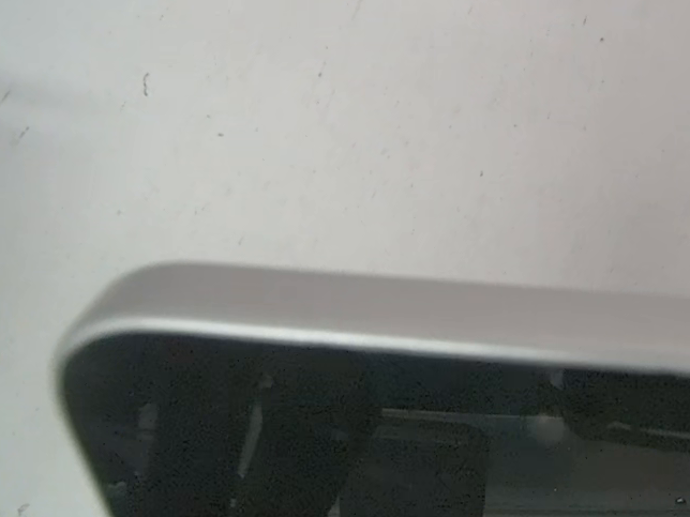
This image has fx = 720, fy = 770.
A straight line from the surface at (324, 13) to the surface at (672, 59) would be 122 millimetres long.
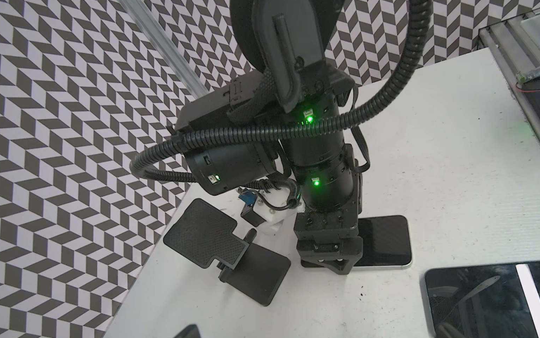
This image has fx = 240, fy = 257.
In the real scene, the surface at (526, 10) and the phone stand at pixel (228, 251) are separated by 677 millimetres, point to point.
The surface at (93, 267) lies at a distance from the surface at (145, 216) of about 127 millimetres.
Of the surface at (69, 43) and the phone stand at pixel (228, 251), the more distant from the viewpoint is the surface at (69, 43).
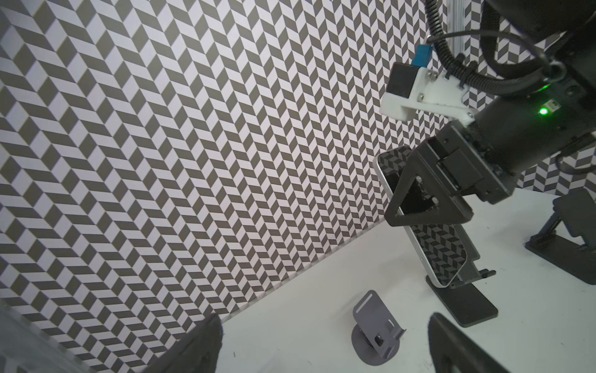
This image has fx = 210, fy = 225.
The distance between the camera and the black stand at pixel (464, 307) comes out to 371 millimetres.
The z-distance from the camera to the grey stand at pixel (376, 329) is 341 millimetres.
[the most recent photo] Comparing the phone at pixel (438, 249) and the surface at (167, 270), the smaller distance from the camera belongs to the phone at pixel (438, 249).
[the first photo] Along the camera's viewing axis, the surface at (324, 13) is 256 millimetres out.
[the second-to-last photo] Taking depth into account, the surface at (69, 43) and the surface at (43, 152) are 201 millimetres apart.
